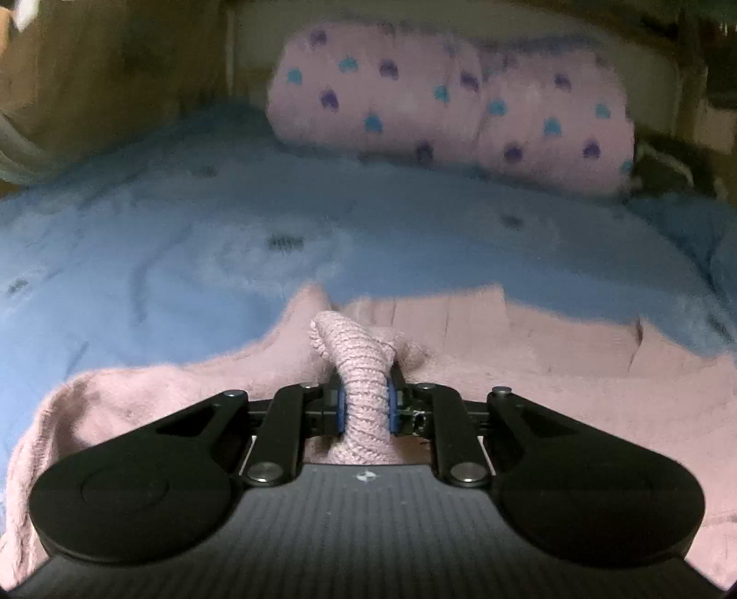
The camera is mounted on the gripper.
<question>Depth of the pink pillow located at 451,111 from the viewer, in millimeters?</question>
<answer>That's 618 millimeters.</answer>
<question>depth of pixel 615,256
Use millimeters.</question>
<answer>It's 441 millimeters away.</answer>
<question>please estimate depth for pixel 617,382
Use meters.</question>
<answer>Estimated at 0.208 meters.</answer>
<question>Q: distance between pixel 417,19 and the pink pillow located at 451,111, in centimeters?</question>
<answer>My estimate is 71.1 centimeters.</answer>
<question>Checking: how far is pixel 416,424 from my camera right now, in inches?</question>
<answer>About 4.0 inches.</answer>
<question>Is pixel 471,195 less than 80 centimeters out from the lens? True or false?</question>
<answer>true</answer>
